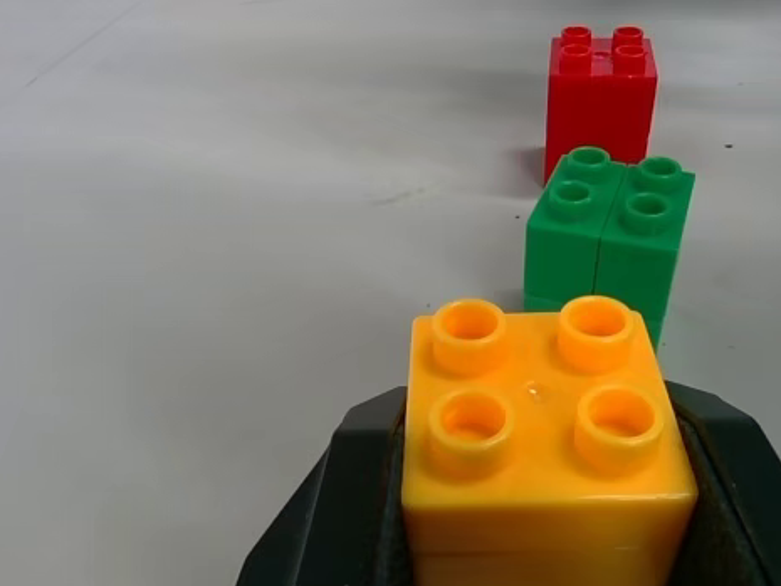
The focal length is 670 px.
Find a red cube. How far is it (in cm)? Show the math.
Position in the image: (602, 93)
Edge pixels: (548, 102), (654, 108)
Apparent size = √((654 - 548)² + (108 - 102)²) = 106 px
Actual size ≈ 3.1 cm
Depth = focal length · actual size / apparent size = 670 · 3.1 / 106 = 19.6 cm
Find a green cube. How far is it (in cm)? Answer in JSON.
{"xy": [610, 244], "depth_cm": 13.8}
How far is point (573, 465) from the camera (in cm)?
7.3
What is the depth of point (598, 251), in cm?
14.0
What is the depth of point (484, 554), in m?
0.076
